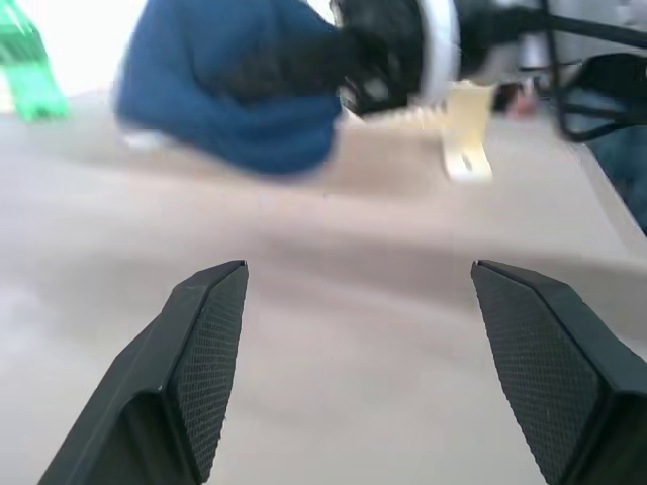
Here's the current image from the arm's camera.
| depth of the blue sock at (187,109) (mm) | 204 |
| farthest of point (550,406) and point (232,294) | point (232,294) |
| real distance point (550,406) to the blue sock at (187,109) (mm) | 200 |
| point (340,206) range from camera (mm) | 362 |
